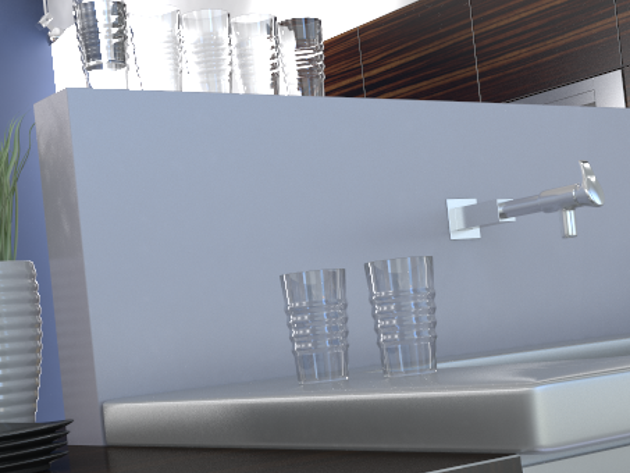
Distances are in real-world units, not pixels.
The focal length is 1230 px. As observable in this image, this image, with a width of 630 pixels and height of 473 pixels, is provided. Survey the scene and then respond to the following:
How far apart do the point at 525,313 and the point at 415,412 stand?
0.97 m

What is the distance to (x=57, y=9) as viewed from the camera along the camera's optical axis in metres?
8.52

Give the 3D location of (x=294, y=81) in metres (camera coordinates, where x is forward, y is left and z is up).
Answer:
(1.80, 0.03, 0.22)

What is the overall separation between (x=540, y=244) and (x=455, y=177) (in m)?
0.20

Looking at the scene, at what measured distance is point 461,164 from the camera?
1926mm

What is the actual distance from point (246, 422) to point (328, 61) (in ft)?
17.7

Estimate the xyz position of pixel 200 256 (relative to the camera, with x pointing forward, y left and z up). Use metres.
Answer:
(1.62, 0.15, -0.03)

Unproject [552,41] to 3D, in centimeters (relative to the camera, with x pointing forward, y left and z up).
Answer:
(530, -101, 82)

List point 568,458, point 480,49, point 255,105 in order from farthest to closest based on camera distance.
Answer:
point 480,49, point 255,105, point 568,458

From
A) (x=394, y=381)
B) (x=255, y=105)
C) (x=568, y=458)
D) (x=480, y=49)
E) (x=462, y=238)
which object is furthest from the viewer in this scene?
(x=480, y=49)

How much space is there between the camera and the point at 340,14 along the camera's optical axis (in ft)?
21.5

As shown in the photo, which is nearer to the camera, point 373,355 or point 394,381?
point 394,381

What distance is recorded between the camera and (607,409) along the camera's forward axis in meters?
0.97

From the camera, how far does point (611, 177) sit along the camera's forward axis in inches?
84.1

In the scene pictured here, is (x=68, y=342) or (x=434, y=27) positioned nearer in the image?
(x=68, y=342)

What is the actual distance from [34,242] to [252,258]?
691cm

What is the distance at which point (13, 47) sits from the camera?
27.7 feet

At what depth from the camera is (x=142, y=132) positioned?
1.59 m

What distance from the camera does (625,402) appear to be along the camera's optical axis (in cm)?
99

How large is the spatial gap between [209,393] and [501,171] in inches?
31.1

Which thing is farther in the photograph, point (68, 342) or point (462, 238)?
point (462, 238)

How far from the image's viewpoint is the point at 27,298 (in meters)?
1.61

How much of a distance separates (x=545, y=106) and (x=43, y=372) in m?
6.68
